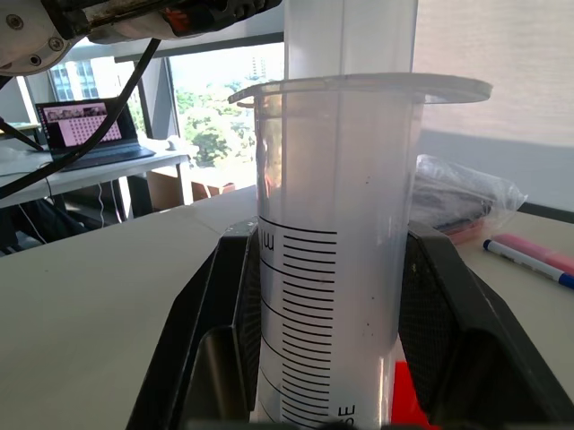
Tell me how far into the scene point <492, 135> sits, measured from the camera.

75.0 cm

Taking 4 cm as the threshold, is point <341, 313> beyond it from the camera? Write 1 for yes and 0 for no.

1

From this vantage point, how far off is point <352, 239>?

7.2 cm

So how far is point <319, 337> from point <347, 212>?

2.9 cm

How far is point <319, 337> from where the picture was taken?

7.9 cm

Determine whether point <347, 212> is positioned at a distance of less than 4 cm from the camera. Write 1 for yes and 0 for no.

0

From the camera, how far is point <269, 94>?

7.2 cm

